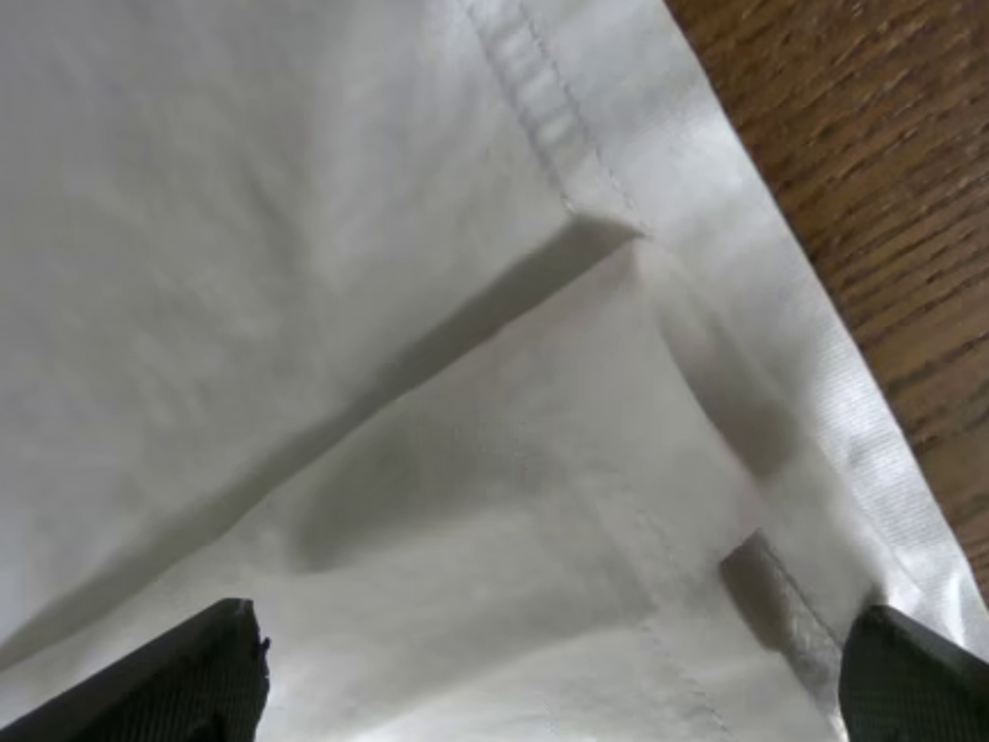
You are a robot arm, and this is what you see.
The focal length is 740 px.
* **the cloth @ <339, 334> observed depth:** 0.11 meters
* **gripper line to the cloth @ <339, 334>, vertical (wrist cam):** Up by 0.03 meters
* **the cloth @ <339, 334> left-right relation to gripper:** Left
